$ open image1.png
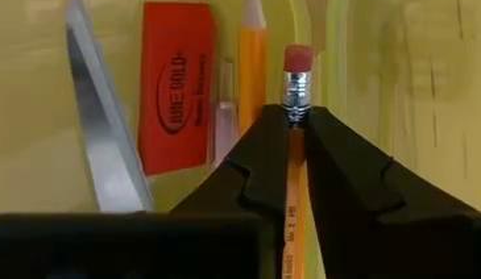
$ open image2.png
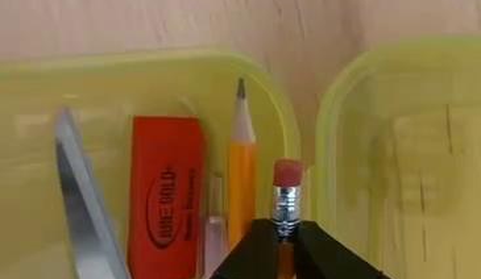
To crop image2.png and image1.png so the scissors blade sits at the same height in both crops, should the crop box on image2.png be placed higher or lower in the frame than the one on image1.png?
lower
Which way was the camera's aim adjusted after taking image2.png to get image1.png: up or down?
down
